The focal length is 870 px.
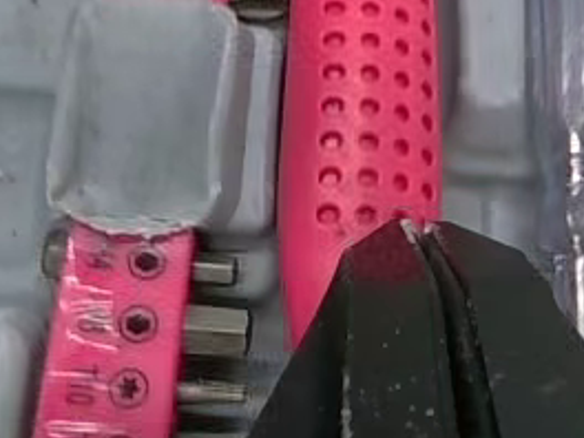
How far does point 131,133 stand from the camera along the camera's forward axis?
0.11 meters

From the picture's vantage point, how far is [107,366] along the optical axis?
10.5 cm

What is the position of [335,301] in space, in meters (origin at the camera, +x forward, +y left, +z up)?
(0.081, -0.004, -0.008)

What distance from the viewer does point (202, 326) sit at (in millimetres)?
108

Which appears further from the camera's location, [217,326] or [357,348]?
[217,326]

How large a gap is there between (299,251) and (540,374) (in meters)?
0.05

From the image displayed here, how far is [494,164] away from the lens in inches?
4.76

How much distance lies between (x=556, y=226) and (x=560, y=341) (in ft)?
0.16

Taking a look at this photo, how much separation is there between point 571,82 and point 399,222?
1.47 inches

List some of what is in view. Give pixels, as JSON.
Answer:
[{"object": "clear screwdriver", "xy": [576, 63]}]

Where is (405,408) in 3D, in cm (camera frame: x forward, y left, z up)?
(6.4, -0.8, -1.4)

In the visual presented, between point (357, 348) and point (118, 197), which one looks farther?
point (118, 197)

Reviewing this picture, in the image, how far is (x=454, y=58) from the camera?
12.1cm

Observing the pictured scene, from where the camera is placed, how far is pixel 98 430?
0.339ft

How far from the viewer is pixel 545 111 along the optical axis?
0.12 m

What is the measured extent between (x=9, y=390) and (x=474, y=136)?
0.224 feet

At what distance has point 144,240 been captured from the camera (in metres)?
0.11
